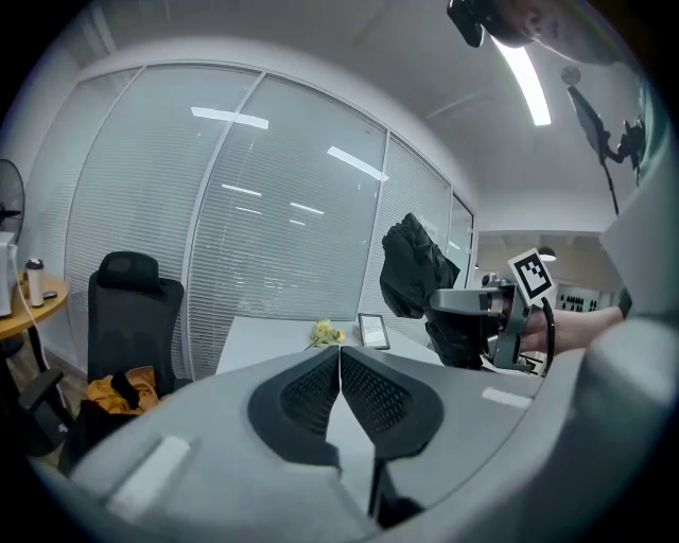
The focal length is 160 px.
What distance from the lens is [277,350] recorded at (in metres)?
0.587

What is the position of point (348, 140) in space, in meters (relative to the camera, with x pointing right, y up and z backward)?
(0.067, 0.963, -1.007)

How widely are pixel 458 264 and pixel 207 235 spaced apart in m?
2.752

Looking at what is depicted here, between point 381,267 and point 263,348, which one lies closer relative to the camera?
point 263,348

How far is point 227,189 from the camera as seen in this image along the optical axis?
72.2 centimetres

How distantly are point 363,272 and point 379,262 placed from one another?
0.538ft

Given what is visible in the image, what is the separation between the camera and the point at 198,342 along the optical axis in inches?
27.95

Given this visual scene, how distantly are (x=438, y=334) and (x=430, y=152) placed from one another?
215.6cm

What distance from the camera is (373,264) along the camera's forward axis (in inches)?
46.91

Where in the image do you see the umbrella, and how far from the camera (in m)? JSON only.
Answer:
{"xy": [416, 267], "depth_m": 0.208}

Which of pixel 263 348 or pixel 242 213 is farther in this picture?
pixel 242 213

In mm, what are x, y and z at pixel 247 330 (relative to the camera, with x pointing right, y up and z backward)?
(-441, -296, -679)

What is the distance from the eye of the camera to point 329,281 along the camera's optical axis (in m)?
1.038

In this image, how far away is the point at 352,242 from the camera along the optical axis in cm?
109.1

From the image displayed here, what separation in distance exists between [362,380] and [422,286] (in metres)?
0.160

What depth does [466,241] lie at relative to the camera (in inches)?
83.06

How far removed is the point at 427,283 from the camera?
0.197 m

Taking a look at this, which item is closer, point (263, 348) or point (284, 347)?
point (263, 348)
